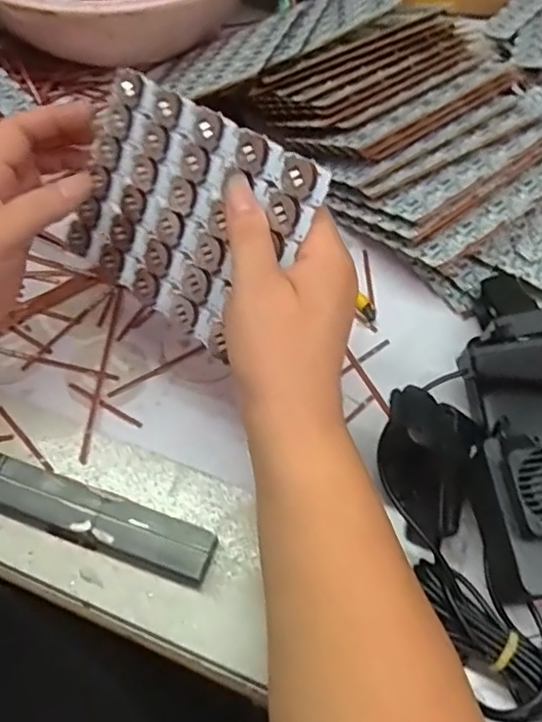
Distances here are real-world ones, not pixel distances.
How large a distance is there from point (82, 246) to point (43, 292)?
10.6 centimetres

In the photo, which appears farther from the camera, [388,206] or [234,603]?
[388,206]

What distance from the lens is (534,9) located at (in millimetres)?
565

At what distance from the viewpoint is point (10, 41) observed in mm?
544

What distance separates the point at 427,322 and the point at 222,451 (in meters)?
0.176

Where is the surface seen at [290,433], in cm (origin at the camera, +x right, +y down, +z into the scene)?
(0.8, 3.1, 26.2)

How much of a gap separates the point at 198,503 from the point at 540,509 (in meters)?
0.184

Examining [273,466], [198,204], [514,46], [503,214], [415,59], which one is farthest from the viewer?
[514,46]

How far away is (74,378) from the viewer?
414 mm

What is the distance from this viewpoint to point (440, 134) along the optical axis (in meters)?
0.436

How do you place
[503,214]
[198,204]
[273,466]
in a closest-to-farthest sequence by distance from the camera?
1. [273,466]
2. [198,204]
3. [503,214]

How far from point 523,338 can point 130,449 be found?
0.805 ft

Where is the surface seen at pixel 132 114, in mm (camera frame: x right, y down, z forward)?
(-77, -137, 331)

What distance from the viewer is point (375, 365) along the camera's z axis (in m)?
0.418

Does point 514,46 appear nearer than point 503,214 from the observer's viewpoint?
No

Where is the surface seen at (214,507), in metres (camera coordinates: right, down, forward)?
(-0.033, 0.085, 0.359)

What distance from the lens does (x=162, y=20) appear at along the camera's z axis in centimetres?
48.6

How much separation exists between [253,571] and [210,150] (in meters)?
0.227

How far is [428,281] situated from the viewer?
44.5 centimetres

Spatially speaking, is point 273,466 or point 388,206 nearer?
point 273,466

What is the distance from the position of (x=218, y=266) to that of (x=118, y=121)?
10.8 centimetres

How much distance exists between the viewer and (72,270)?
455 mm

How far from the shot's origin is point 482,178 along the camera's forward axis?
0.410 m
